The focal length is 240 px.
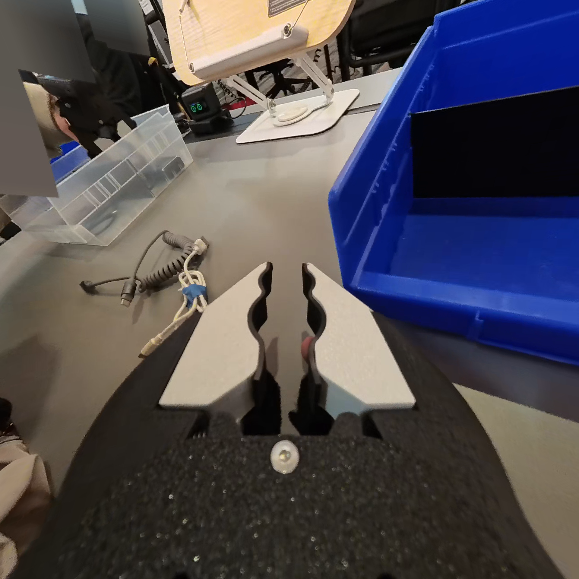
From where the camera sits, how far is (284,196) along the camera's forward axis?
0.324 meters

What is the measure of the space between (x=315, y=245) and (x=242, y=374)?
19.3 centimetres

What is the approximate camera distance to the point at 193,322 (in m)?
0.089

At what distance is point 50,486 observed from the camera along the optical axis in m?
0.182

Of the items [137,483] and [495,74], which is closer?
[137,483]

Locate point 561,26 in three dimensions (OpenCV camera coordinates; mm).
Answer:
(229, -221, 205)

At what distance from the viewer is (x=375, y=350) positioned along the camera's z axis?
0.257ft

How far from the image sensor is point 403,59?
4.693ft

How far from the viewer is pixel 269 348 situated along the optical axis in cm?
19.2

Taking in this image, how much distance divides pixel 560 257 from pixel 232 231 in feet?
0.984

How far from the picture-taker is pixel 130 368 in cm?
22.8

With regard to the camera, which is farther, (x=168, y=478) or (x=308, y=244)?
(x=308, y=244)

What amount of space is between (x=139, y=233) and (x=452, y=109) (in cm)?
43.1

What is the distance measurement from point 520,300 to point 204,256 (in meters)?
0.287

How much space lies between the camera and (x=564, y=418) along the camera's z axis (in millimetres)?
116

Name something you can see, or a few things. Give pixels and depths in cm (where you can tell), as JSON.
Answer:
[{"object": "grey table", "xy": [266, 194], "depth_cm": 34.4}, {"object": "clear bin", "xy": [125, 175]}, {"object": "coiled grey cable", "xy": [166, 269]}, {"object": "wooden board", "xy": [259, 30], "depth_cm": 33.3}, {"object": "bundled white cable", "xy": [192, 292]}, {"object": "blue bin", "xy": [360, 203], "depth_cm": 13.5}]

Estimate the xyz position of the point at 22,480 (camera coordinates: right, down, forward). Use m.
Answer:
(-0.201, 0.144, 0.183)

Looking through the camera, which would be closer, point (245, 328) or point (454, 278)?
point (245, 328)
